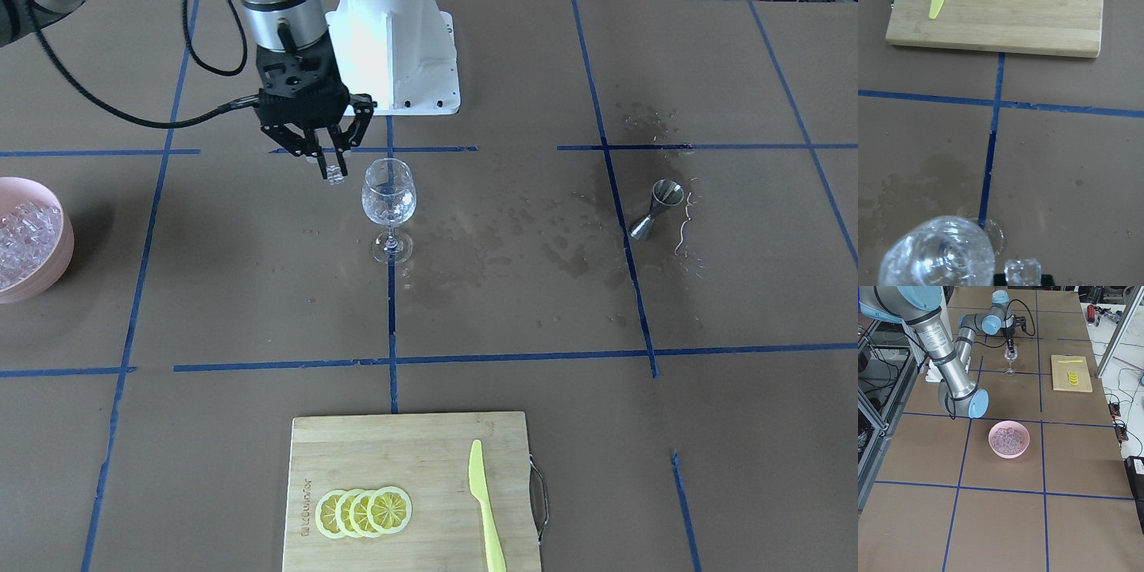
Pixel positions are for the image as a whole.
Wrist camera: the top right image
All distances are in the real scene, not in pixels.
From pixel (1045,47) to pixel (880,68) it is 26 centimeters.
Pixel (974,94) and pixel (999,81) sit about 4 centimeters from each other.
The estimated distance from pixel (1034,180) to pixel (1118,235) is 13 centimeters.
